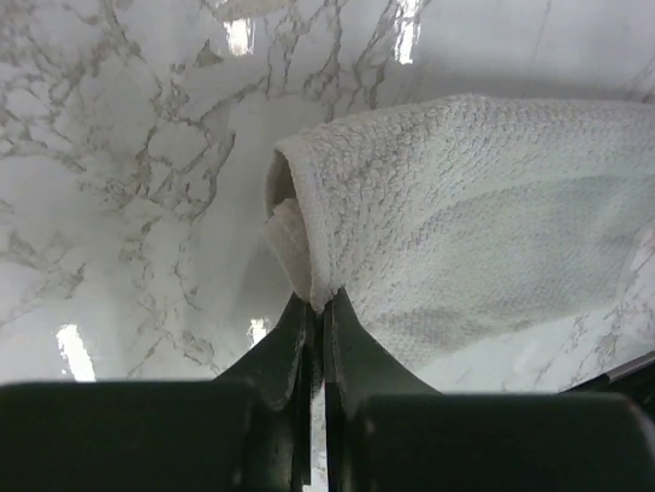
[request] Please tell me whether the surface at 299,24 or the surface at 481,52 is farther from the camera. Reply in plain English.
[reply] Of the surface at 299,24 and the surface at 481,52, the more remote from the camera is the surface at 481,52.
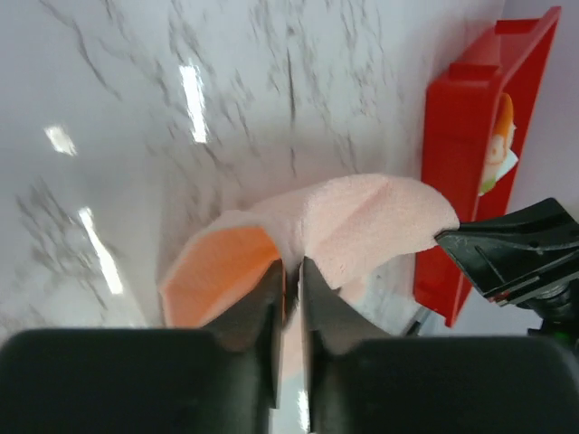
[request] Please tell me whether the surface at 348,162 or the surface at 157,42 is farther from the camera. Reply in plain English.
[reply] Of the surface at 348,162 and the surface at 157,42, the more remote from the camera is the surface at 348,162.
